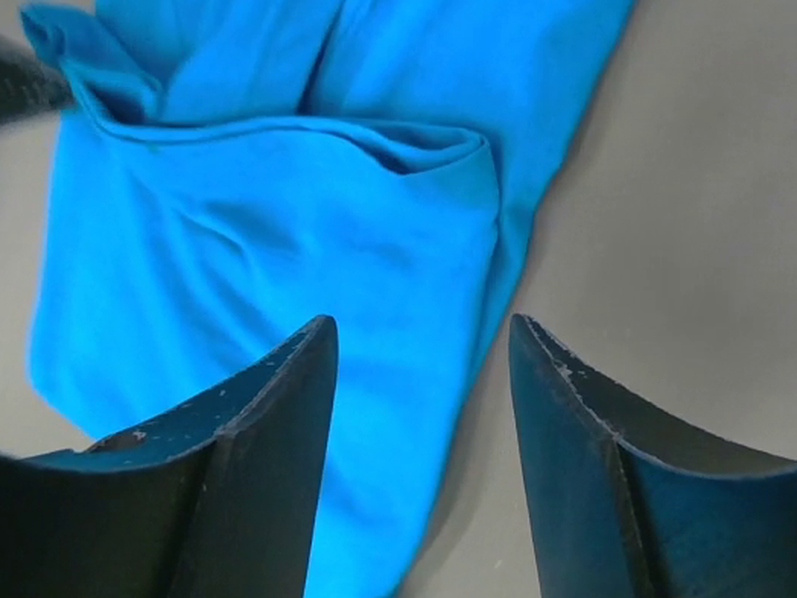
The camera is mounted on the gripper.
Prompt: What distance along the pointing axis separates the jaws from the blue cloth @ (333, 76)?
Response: Around 9.9 centimeters

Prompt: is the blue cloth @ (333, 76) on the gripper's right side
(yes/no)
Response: No

